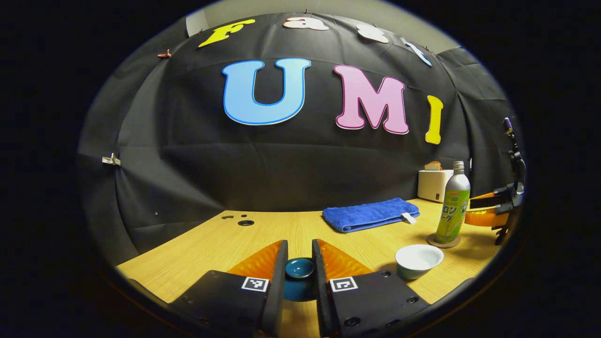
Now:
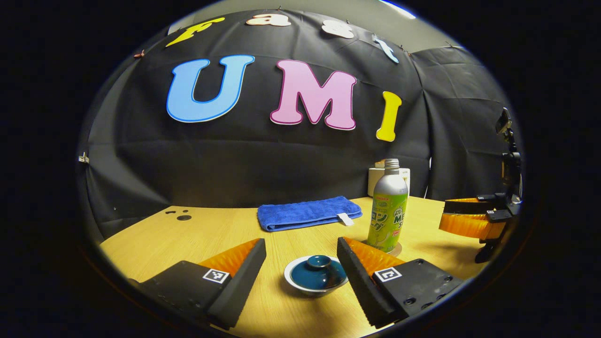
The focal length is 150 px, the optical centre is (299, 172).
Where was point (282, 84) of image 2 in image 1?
[343, 89]
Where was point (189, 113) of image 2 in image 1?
[252, 115]
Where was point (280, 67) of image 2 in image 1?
[337, 72]
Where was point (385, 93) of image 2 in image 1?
[429, 97]
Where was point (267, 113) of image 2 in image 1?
[333, 117]
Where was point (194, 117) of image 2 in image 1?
[258, 119]
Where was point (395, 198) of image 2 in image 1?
[463, 193]
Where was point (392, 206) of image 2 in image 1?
[461, 200]
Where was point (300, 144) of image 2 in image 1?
[363, 148]
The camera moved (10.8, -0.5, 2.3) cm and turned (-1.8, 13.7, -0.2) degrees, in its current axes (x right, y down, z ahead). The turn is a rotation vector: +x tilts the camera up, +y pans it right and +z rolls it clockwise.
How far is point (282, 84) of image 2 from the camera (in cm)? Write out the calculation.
Same point in image 1: (343, 89)
Lens distortion: too large to triangulate
Depth by eye ≈ 44.5 cm
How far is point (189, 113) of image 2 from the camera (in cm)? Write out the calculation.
Same point in image 1: (252, 115)
Lens distortion: too large to triangulate
Depth by eye ≈ 36.4 cm
